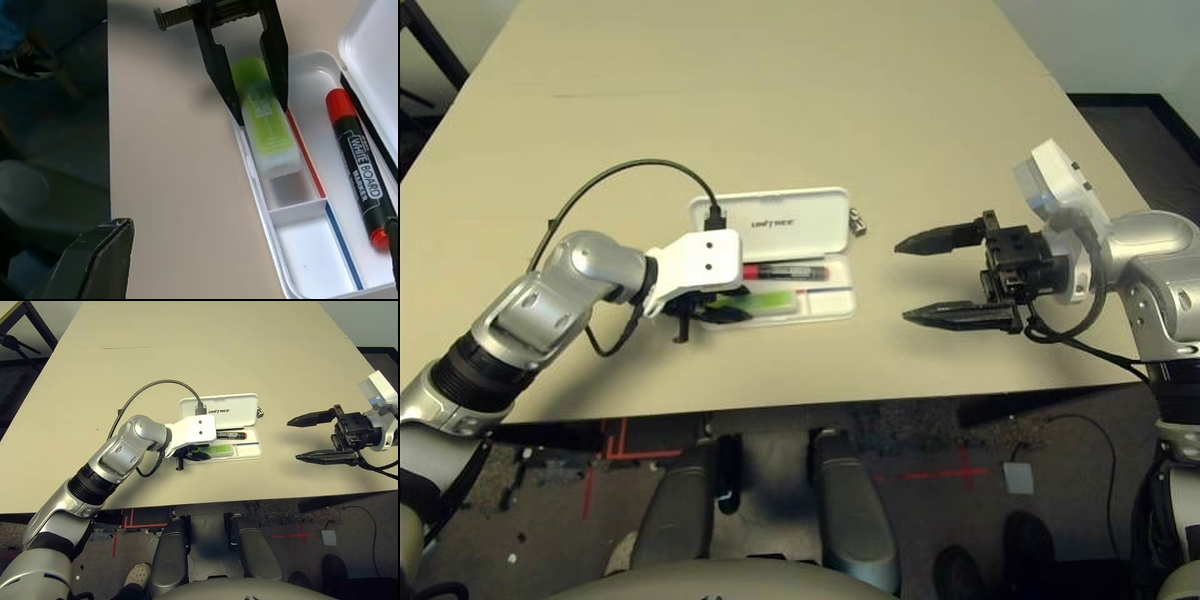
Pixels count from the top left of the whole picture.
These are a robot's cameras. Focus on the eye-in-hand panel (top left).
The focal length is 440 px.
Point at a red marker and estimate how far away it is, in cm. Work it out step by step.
Location: (358, 169)
Edges: (349, 174), (376, 165)
Size in the image = √((376 - 349)² + (174 - 165)²) = 28 px
True size ≈ 1.7 cm
Distance from the camera = focal length × true size / size in the image = 440 × 1.7 / 28 = 26.7 cm
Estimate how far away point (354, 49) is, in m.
0.317
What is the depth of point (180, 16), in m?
0.284
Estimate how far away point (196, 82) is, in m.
0.346
